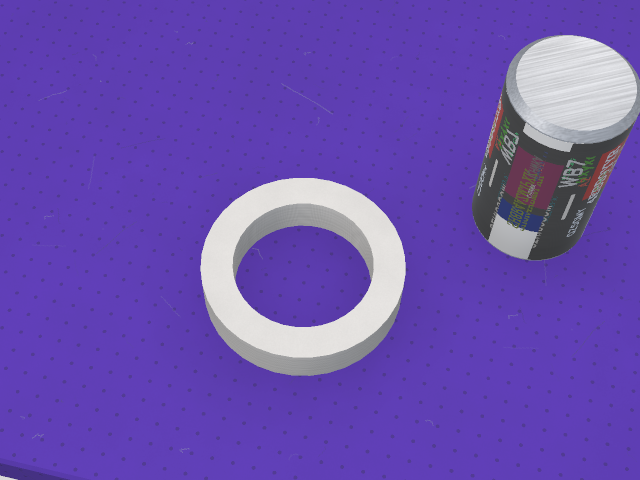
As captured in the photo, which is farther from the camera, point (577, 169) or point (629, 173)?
point (629, 173)

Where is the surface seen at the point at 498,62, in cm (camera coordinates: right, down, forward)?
(11.4, -11.3, 65.9)

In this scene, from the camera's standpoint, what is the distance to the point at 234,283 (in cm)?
54.9

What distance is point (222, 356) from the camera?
554 millimetres

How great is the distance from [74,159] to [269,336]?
17.5 centimetres

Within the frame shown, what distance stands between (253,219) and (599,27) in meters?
0.275

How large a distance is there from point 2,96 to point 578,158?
0.354 metres

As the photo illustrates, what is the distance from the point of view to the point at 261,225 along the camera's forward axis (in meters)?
0.579

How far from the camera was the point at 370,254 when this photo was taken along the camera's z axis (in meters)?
0.567

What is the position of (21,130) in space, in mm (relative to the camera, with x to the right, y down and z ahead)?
(-181, -66, 626)

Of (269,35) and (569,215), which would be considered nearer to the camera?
(569,215)

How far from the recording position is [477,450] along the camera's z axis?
0.530 metres

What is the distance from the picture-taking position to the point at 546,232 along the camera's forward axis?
55.5 centimetres

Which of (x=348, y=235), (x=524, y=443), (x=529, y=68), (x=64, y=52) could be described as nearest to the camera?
(x=529, y=68)

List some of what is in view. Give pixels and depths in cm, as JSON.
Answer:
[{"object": "can", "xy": [553, 144], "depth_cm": 48.9}]

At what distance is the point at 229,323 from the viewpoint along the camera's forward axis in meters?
0.537

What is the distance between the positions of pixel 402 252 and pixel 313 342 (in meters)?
0.072

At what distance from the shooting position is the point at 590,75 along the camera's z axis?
49.9 cm
